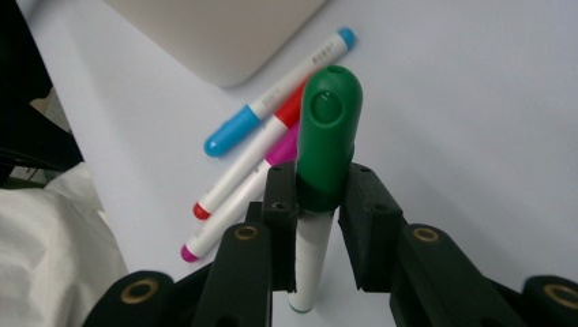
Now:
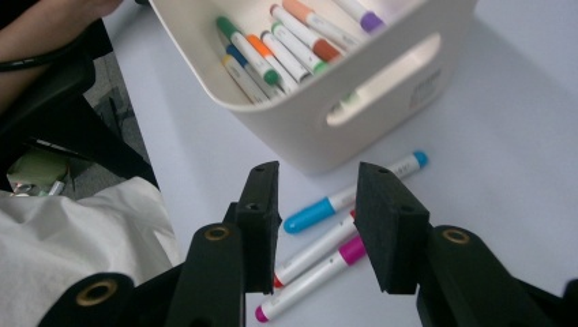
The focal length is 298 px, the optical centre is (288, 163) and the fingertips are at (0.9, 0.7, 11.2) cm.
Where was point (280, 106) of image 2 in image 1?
out of view
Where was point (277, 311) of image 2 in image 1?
[205, 244]
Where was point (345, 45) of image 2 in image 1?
out of view
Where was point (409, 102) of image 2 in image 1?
out of view
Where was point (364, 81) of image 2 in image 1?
out of view
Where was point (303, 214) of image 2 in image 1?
[224, 129]
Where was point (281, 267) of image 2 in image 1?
[204, 194]
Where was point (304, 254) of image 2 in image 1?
[228, 172]
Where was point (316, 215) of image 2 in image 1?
[239, 128]
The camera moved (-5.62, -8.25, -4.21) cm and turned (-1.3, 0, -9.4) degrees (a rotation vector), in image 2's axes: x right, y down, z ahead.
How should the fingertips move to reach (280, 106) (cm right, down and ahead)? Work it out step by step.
Match in image 1: out of view, so can't triangulate
Depth by eye ~ 14.8 cm
Right of the camera = (x - centre x) * depth / focal length = (280 - 288) * 14.8 / 298 = -0.4 cm
Down from the camera = (y - centre y) * depth / focal length = (106 - 163) * 14.8 / 298 = -2.8 cm
Offset = (right, down, depth) - fingertips = (-0.4, -2.8, 14.8) - (0.9, 0.7, 11.2) = (-1.3, -3.5, 3.6) cm
Between the fingers? no
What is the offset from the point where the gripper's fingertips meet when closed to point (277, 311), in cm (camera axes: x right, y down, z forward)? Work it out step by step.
Match in image 1: (205, 244)
Lens distortion: small
Without the rotation = (205, 244) rotated by (1.3, 0, 9.4) degrees = (194, 222)
Disparity in y = 222 - 311 = -89 px
Pixels from centre = 222 - 163 = 59 px
Depth = (focal length * move down - pixels from centre * move ahead) / disparity = (298 * (-8.25) - 59 * (-4.21)) / (-89) = (-2458.5 - (-248.39)) / (-89) = -2210.11 / (-89) = 24.8 cm
Right of the camera = (x - centre x) * depth / focal length = (277 - 288) * 24.8 / 298 = -0.9 cm
Down from the camera = (y - centre y) * depth / focal length = (311 - 163) * 24.8 / 298 = 12.3 cm
Offset = (right, down, depth) - fingertips = (-0.9, 12.3, 24.8) - (0.9, 0.7, 11.2) = (-1.8, 11.6, 13.6) cm
Between the fingers? no
